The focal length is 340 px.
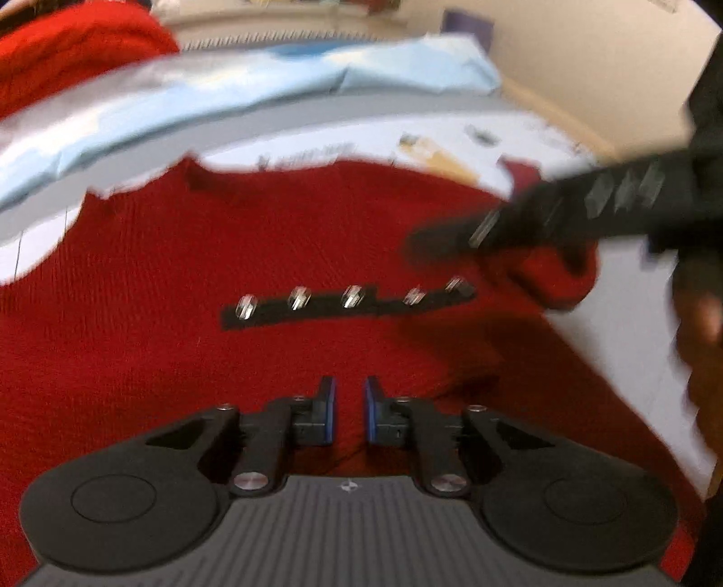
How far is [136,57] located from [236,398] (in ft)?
1.956

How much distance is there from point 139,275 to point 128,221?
65mm

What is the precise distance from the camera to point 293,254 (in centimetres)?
24.5

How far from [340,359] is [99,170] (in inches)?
15.42

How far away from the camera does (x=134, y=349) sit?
17.5cm

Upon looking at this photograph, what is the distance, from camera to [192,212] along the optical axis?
0.253 metres

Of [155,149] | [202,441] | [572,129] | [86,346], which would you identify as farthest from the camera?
[572,129]

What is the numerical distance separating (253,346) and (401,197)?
19.8cm

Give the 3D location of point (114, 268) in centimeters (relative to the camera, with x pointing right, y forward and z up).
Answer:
(-18.1, 21.0, 2.5)

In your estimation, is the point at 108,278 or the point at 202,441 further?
the point at 108,278

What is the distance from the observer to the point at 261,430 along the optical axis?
82mm

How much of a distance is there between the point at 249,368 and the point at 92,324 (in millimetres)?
121

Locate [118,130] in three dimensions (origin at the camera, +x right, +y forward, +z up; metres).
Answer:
(-0.337, 0.353, 0.246)

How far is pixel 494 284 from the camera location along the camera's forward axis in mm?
252

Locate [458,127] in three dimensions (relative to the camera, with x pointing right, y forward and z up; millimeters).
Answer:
(178, 494, 292)

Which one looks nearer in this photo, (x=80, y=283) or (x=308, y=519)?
(x=308, y=519)

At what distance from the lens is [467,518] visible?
1.92 inches

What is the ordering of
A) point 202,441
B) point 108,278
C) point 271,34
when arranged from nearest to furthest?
point 202,441 → point 108,278 → point 271,34

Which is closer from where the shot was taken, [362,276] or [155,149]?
[362,276]

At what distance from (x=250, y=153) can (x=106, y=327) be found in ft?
0.850

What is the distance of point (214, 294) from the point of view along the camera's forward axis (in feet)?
0.698

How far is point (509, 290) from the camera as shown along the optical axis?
25.2 cm

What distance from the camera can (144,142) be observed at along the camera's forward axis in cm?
35.7
